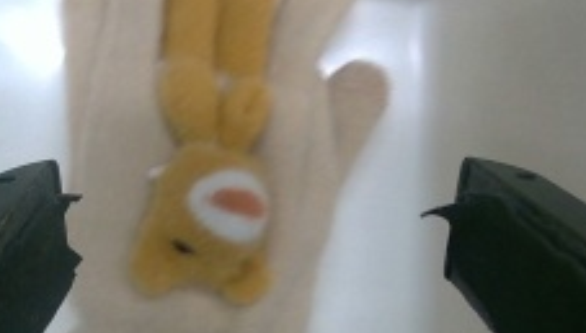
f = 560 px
> Tell me which of point (274, 305) and point (533, 267) sits nearer to the lens.
Point (533, 267).
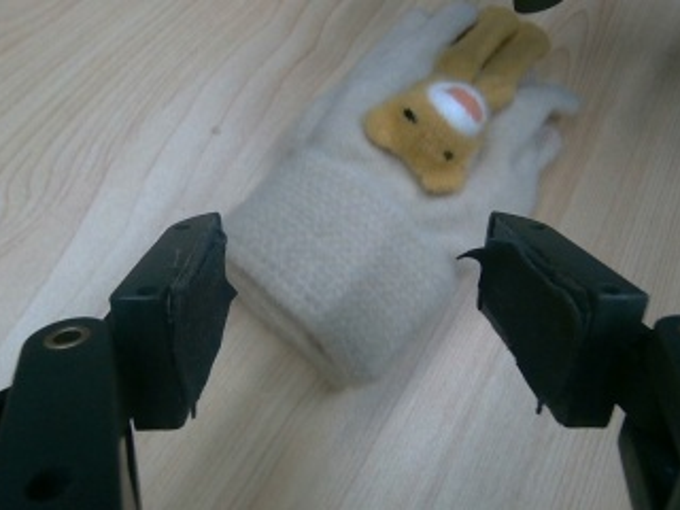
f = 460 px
> Tell me which of point (672, 364) and point (496, 79) sits nearer to the lens.
Point (672, 364).
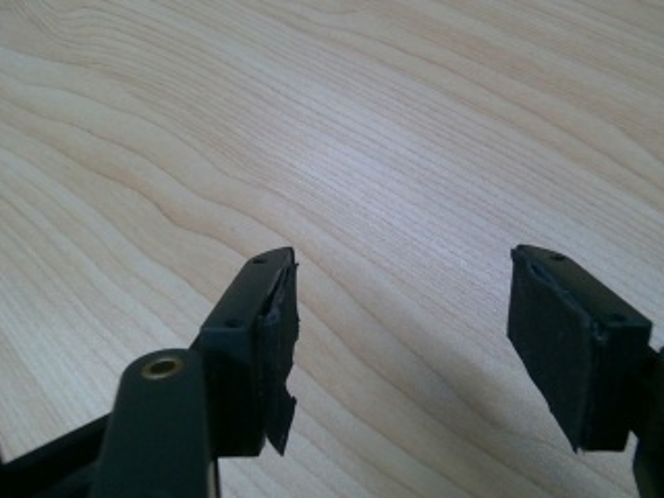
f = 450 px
> Tell me which of point (57, 335) and point (210, 59) sits nearer to the lens.
Point (57, 335).
